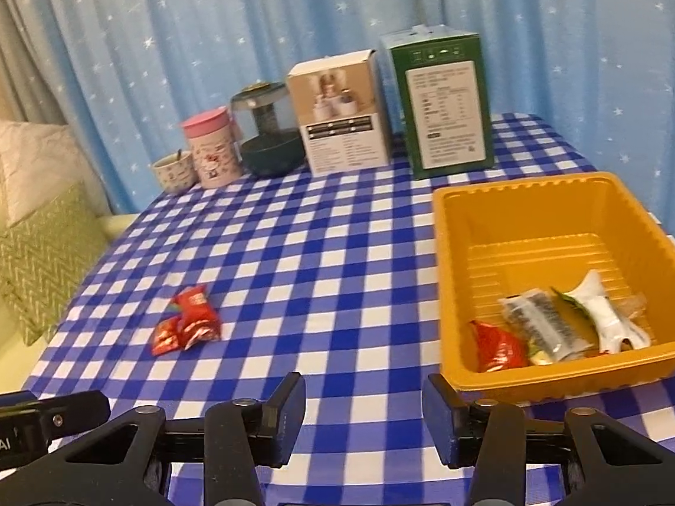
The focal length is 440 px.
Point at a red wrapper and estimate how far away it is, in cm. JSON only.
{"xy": [500, 350], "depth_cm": 31.0}
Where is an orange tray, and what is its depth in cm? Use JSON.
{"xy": [507, 238], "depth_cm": 46.9}
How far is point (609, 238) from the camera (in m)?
0.418
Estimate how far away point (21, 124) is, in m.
1.101
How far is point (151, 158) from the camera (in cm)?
126.5
